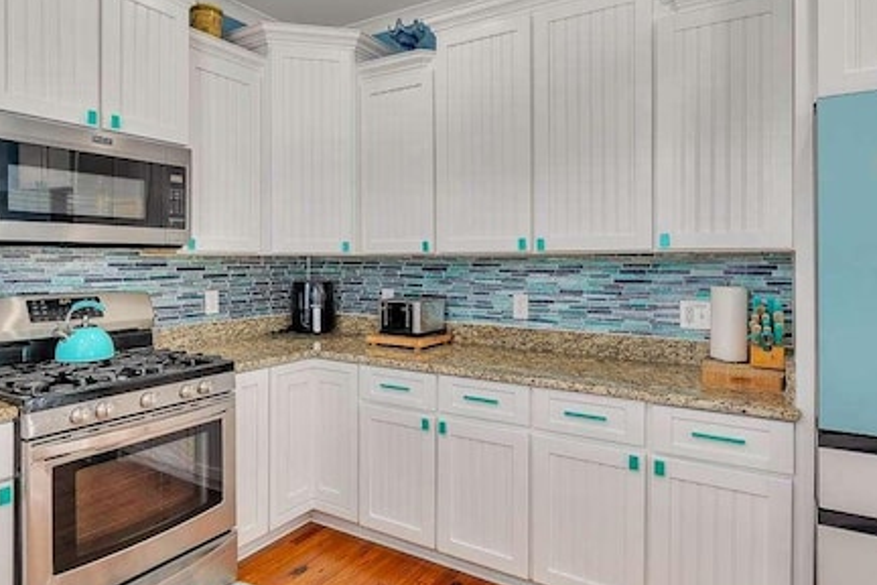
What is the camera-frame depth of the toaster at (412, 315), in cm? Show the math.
Edges: (379, 315), (447, 315)
Actual size across the line of sight ~ 35.8 cm
Size in pixels = 447 - 379 = 68 px
Focal length ~ 590 px
Distance = focal length * actual size / size in pixels = 590 * 35.8 / 68 = 310.6 cm
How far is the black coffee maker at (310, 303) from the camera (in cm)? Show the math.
Edges: (313, 279), (313, 334)
Actual size across the line of sight ~ 33.3 cm
Size in pixels = 334 - 279 = 55 px
Distance = focal length * actual size / size in pixels = 590 * 33.3 / 55 = 357.2 cm
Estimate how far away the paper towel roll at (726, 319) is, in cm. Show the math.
Edges: (729, 286), (728, 362)
Actual size across the line of sight ~ 28.8 cm
Size in pixels = sqrt((729 - 728)**2 + (362 - 286)**2) = 76 px
Distance = focal length * actual size / size in pixels = 590 * 28.8 / 76 = 223.6 cm
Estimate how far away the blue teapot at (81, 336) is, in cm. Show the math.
Edges: (84, 299), (84, 363)
Actual size across the line of sight ~ 25.7 cm
Size in pixels = 363 - 299 = 64 px
Distance = focal length * actual size / size in pixels = 590 * 25.7 / 64 = 236.9 cm
